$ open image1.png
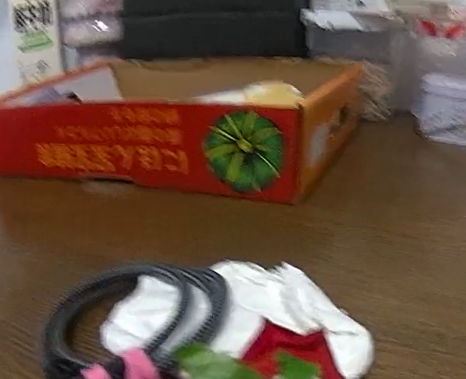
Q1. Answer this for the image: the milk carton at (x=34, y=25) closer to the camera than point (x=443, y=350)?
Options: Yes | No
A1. No

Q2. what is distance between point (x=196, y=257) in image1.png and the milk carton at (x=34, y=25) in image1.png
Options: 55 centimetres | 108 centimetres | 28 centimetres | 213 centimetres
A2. 55 centimetres

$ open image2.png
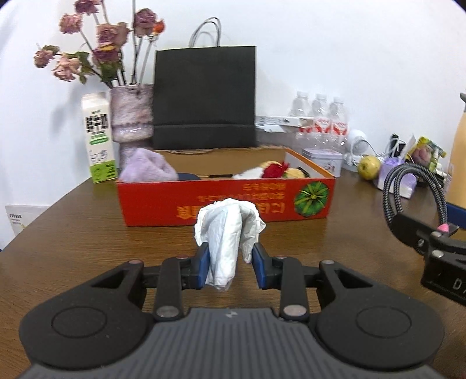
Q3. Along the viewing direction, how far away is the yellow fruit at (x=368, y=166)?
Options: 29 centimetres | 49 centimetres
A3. 49 centimetres

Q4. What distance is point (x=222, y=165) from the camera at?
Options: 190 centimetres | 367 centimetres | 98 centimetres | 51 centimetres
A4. 51 centimetres

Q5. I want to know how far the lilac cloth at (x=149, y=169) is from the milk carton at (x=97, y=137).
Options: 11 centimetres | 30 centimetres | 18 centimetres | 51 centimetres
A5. 30 centimetres

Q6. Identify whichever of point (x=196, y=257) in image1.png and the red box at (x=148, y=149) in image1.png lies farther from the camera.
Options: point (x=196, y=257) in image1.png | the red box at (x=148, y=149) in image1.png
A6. the red box at (x=148, y=149) in image1.png

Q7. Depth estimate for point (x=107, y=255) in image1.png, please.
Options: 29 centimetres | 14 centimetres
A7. 29 centimetres

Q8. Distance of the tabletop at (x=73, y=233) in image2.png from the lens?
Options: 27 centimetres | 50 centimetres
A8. 27 centimetres

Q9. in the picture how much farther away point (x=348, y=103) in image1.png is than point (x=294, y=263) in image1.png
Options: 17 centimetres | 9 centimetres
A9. 17 centimetres

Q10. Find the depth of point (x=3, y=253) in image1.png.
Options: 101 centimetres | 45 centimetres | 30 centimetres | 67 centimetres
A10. 30 centimetres

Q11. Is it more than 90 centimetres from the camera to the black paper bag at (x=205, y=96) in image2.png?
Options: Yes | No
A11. No

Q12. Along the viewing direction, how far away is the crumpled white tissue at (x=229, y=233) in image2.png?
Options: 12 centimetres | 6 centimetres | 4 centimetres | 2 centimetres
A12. 12 centimetres

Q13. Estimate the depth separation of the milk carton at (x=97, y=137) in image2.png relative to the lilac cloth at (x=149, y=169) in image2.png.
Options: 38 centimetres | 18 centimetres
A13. 18 centimetres

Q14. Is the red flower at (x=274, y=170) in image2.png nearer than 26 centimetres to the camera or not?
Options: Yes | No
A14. No

